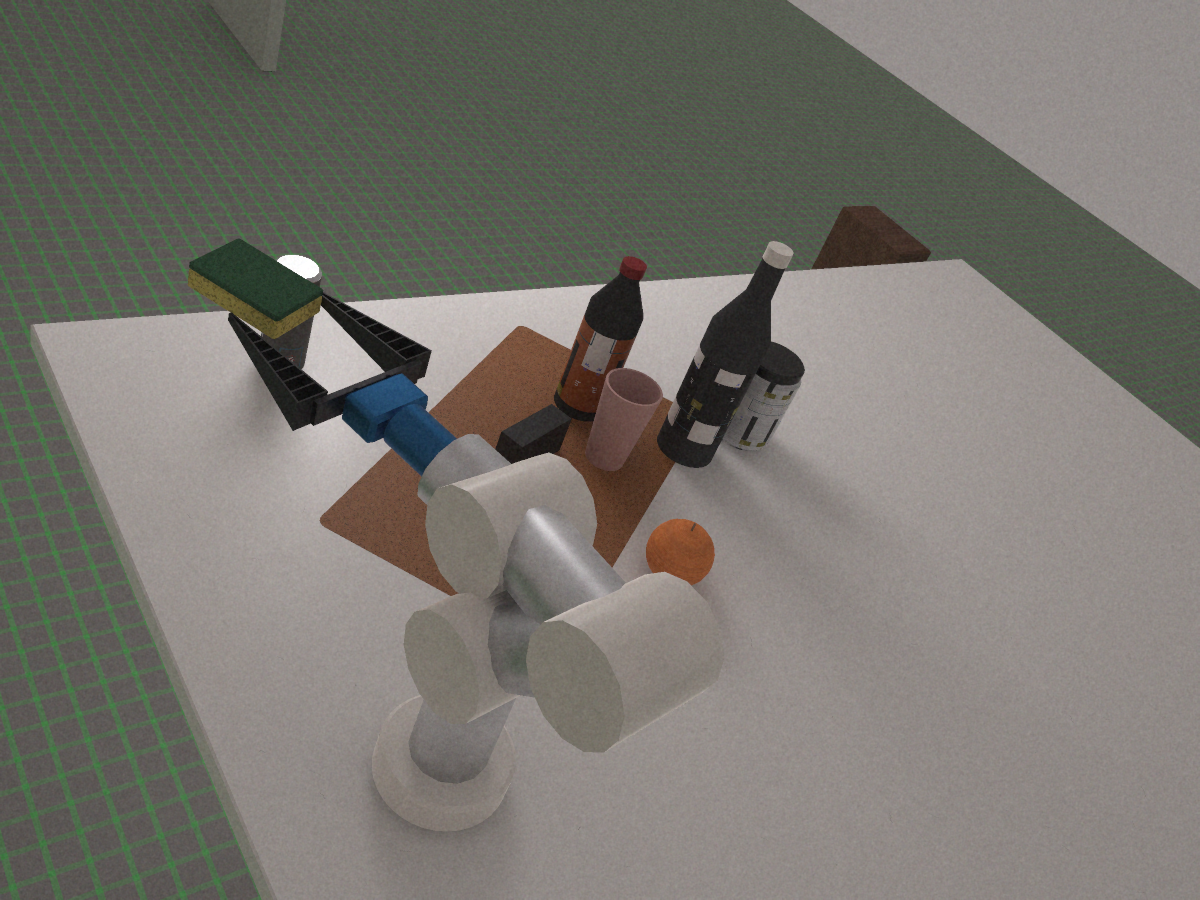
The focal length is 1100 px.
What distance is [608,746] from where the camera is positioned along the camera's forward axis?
0.685 m

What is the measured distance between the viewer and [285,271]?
0.963 m

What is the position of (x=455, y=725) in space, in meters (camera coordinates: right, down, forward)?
(-0.111, 0.212, 0.846)

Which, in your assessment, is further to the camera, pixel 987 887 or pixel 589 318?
pixel 589 318

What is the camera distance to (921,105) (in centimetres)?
579.3

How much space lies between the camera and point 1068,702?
4.179 ft

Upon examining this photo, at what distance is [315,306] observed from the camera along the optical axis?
964 mm

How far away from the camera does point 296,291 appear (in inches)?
37.33

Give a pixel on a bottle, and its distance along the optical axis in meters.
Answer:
[602, 341], 1.312 meters

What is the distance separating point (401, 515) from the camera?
1155mm

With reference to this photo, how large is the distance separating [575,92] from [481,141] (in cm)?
78.2

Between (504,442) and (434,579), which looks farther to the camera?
(504,442)

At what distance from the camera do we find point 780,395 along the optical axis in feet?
4.560

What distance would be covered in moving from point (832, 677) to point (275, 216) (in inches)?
89.46

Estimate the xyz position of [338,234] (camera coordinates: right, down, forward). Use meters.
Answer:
(-0.710, -0.585, 2.987)

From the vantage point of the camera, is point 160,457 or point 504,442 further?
point 504,442

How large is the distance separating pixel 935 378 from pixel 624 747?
1006 millimetres
